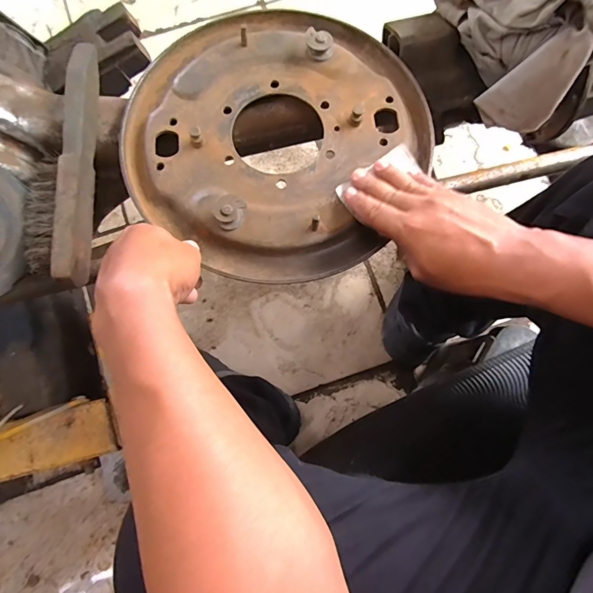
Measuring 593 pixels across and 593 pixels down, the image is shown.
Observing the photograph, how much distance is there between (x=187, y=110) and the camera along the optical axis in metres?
0.396

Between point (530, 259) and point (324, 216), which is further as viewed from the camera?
point (324, 216)

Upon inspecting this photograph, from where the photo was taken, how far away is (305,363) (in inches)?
27.66

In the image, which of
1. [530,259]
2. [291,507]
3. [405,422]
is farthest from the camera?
[405,422]

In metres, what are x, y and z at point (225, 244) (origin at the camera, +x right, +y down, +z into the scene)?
(-0.066, -0.049, 0.369)

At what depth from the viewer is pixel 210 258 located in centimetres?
37.2

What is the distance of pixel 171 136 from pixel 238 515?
34.8 cm

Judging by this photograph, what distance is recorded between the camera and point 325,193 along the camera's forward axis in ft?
1.226

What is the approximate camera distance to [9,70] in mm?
394

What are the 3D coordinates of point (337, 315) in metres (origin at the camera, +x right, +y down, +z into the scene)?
(0.075, 0.035, 0.718)

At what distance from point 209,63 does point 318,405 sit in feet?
1.749

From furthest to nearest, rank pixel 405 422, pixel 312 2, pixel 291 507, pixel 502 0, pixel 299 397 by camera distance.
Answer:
pixel 312 2 > pixel 299 397 > pixel 405 422 > pixel 502 0 > pixel 291 507

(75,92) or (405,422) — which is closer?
(75,92)

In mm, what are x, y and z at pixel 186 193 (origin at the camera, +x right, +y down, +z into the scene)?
(-105, -98, 374)

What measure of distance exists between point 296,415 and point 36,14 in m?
0.981

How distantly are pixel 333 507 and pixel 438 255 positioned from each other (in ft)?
0.650

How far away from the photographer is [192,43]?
1.397 feet

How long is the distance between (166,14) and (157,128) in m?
0.630

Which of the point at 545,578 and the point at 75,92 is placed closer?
the point at 545,578

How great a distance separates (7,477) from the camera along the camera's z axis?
507 millimetres

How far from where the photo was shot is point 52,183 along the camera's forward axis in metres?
0.357

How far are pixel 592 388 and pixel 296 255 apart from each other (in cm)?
27.5

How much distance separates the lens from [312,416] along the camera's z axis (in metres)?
0.687
